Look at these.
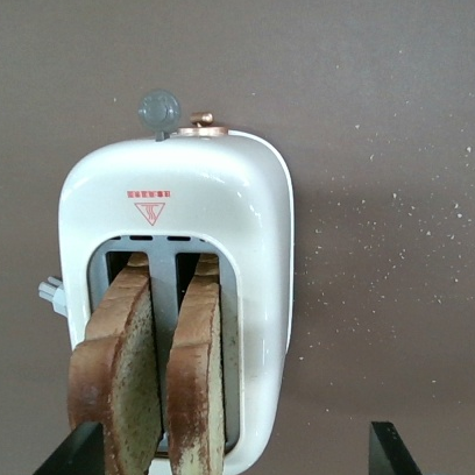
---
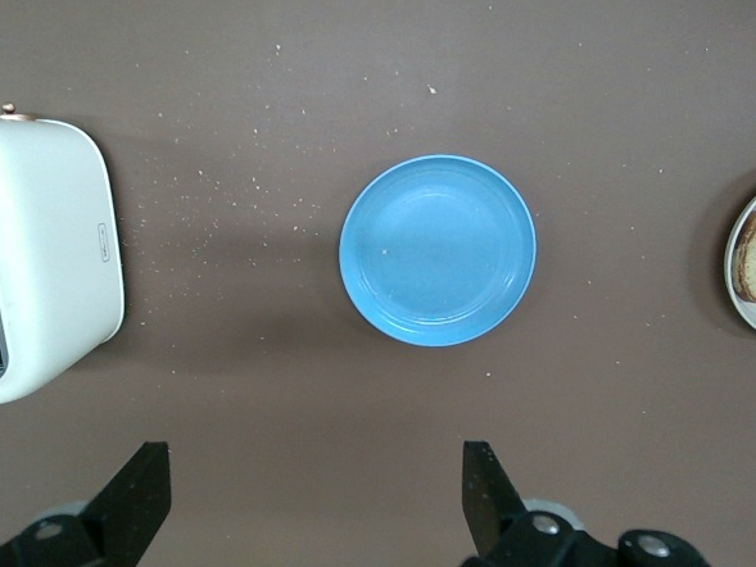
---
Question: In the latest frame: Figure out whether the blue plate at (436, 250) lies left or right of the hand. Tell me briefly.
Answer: I'd say right.

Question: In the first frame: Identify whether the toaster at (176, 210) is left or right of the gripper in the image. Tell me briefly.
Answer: Left, I think.

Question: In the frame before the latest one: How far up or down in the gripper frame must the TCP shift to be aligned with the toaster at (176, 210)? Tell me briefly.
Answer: Move 8.2 cm up.

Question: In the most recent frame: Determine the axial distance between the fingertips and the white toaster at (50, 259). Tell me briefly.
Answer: Approximately 23.2 cm.

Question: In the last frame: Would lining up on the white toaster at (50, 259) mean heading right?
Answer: No

